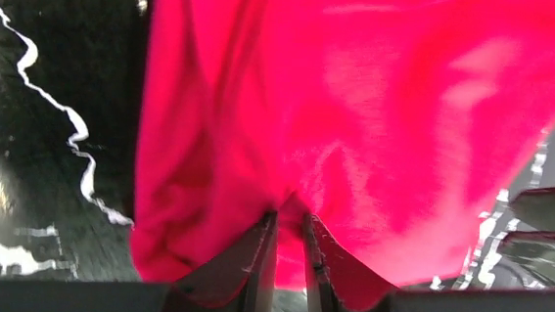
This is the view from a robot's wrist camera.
(1) What is the projected distance from the fingertips to the red fabric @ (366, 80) along the approach direction?
Solution: Around 3.6 centimetres.
(2) In order to align with the red fabric, should the arm translate left or right?
Solution: Right.
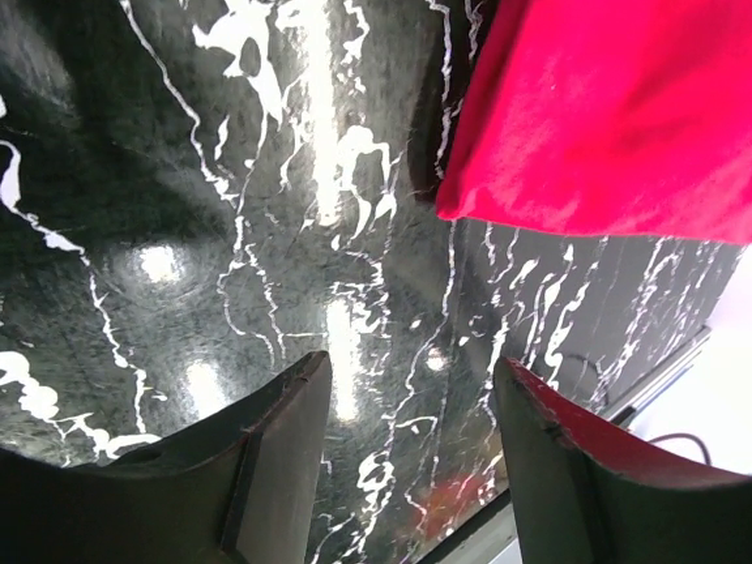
(3) What is the projected distance from the fingertips to the red fabric @ (636, 106) along the approach direction?
Solution: Around 10.5 centimetres.
(4) In order to align with the red fabric @ (636, 106), should the arm translate left or right?
Solution: Right.
